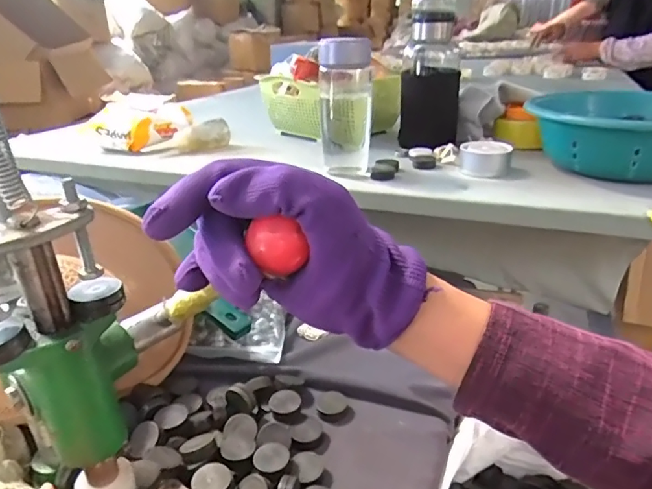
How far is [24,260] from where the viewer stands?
278mm

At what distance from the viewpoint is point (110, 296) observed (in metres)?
0.320

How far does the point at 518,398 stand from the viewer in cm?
26.5

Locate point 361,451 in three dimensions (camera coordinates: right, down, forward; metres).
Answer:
(0.036, 0.205, 0.490)

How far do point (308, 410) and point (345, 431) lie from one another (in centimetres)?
5.0

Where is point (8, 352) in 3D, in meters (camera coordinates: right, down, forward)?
(-0.179, 0.061, 0.279)

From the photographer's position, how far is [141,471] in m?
0.396

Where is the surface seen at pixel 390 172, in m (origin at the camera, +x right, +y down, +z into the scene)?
(0.087, -0.098, 0.669)

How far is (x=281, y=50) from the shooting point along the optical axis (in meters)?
1.949

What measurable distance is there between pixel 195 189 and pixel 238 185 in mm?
25

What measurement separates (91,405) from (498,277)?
23.79 inches

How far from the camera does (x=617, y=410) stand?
0.861 ft

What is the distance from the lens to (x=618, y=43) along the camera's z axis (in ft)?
5.588

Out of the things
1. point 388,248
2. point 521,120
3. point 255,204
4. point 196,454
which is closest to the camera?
point 255,204

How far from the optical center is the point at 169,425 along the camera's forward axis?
477 mm

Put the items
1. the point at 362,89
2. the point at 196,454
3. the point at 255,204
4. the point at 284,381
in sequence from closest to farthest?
1. the point at 255,204
2. the point at 196,454
3. the point at 284,381
4. the point at 362,89

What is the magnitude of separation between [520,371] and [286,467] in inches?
10.60

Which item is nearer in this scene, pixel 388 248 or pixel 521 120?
pixel 388 248

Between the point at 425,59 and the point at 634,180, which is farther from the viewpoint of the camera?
the point at 425,59

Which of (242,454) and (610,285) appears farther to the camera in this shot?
(610,285)

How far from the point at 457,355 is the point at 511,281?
523mm

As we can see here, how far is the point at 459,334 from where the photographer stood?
27.1 centimetres

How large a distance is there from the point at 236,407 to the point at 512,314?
13.22 inches
